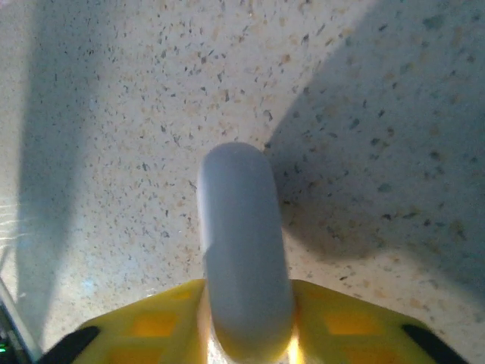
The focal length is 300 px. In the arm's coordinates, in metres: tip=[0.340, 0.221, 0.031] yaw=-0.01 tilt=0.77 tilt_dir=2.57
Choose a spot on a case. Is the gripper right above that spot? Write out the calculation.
Case: pixel (238, 236)
Spot straight below the gripper: (283, 274)
Gap right in the picture ≈ 0.007 m (measured parallel to the ground, though from here the point appears left of the landing spot)
Gap up in the picture ≈ 0.023 m
Picture right, in the arm's axes = (cos(yaw), sin(yaw)) = (cos(-0.01), sin(-0.01)) = (1.000, -0.010)
Picture up, in the arm's axes = (-sin(yaw), cos(yaw)) = (0.010, 1.000)
Move = gap right × picture right + gap up × picture up = 0.007 × (1.000, -0.010) + 0.023 × (0.010, 1.000) = (0.007, 0.023) m
New position = tip + move = (0.340, 0.221) + (0.007, 0.023) = (0.347, 0.244) m
Distance to move = √(0.007² + 0.023²) = 0.024 m
Lined up (within 0.02 m)? 0.024 ≥ 0.02, so no
